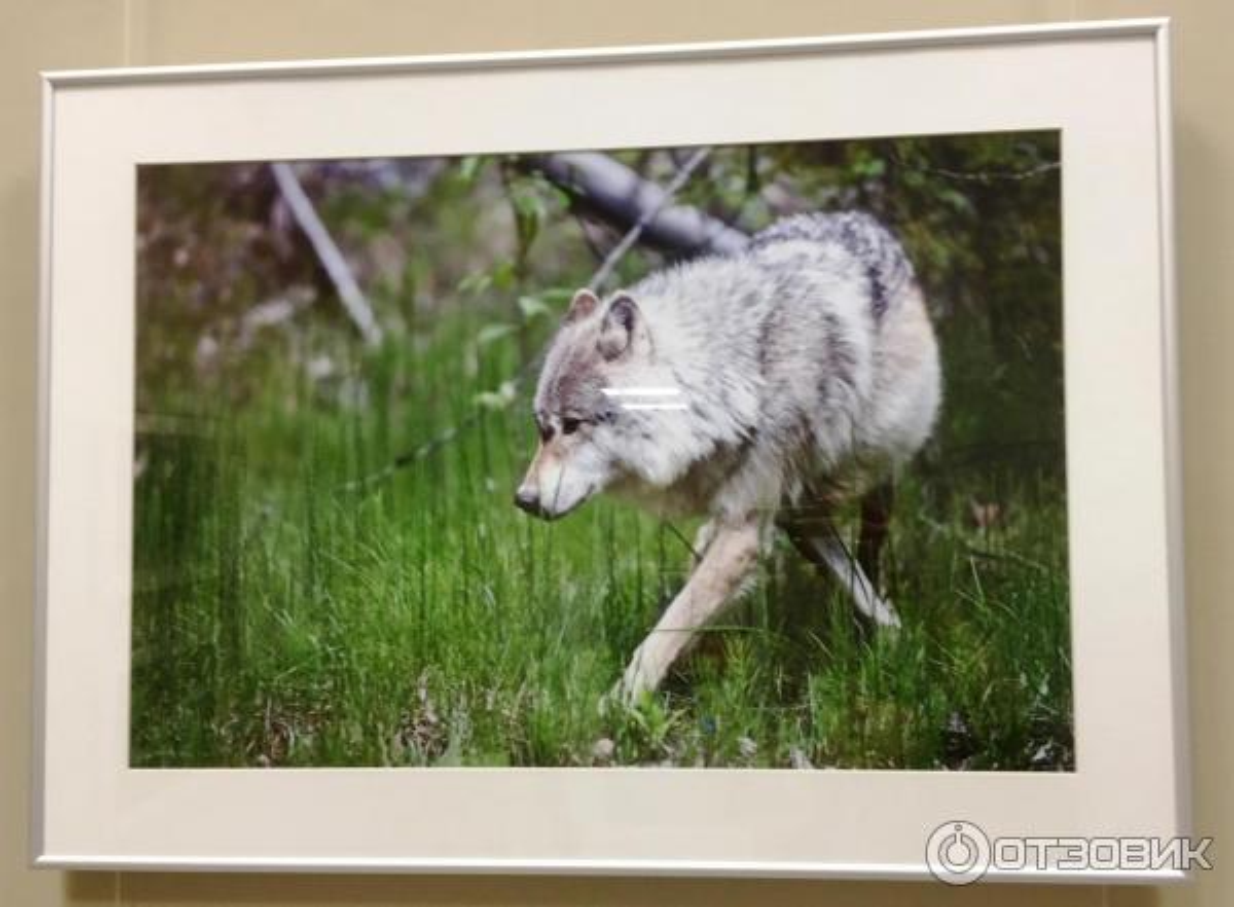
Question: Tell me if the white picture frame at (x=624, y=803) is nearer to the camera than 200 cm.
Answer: yes

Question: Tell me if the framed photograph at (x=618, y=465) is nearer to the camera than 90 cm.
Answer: no

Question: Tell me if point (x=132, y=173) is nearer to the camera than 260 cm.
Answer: yes

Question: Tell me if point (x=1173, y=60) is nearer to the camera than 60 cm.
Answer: no

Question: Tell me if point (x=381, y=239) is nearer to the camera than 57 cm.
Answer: no

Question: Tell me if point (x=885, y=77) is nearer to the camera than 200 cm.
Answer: yes

